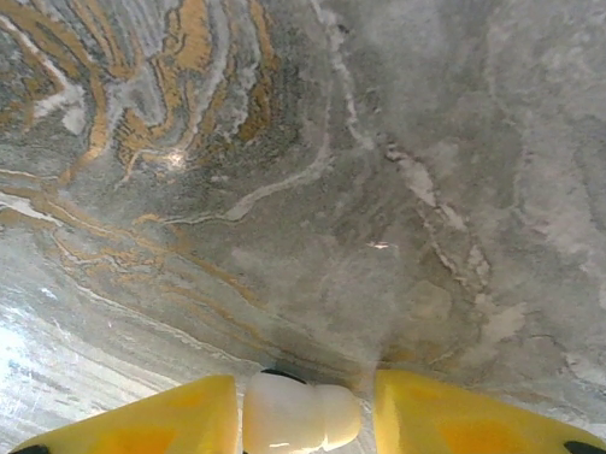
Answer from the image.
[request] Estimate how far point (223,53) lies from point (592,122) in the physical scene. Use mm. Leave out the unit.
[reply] 48
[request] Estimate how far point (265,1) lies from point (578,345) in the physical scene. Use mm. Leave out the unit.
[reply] 75
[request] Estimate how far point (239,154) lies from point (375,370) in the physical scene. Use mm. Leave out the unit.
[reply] 51
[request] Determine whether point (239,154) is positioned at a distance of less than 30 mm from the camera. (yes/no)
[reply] no
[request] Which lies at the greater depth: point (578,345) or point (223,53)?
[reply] point (578,345)
